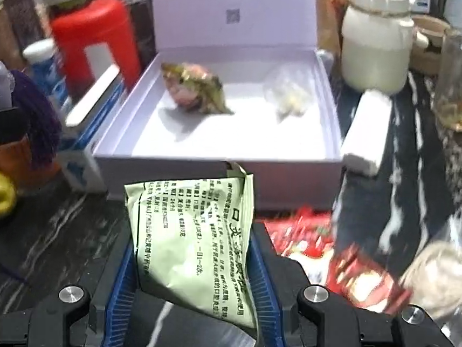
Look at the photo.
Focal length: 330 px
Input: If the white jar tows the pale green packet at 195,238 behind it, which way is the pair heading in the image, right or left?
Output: Right
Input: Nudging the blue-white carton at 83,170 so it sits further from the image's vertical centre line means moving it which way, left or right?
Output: Left
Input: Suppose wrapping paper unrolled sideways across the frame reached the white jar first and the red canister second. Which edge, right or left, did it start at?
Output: Right
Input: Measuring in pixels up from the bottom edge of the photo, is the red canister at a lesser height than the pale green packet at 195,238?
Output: No
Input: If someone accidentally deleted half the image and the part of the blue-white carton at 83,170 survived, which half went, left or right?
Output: Right
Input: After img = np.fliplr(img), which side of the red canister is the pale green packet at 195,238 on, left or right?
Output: Left
